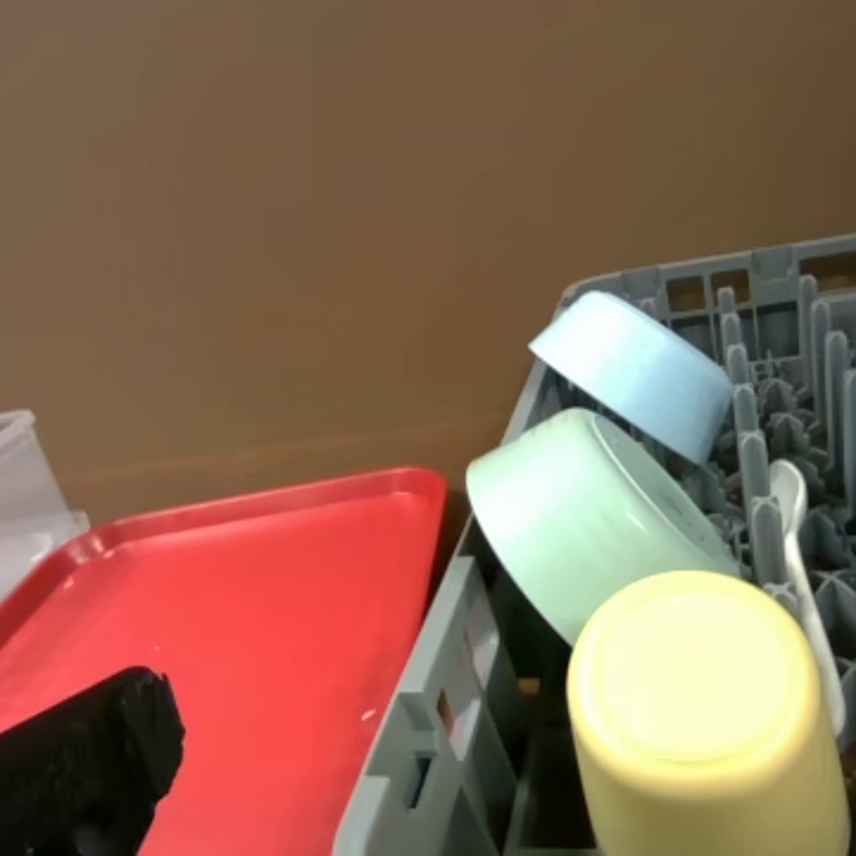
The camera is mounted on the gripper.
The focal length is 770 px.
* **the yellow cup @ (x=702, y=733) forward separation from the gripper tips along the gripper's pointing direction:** 0.05 m
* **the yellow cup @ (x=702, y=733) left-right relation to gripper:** right
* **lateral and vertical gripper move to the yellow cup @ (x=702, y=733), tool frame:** right by 0.03 m, then down by 0.05 m
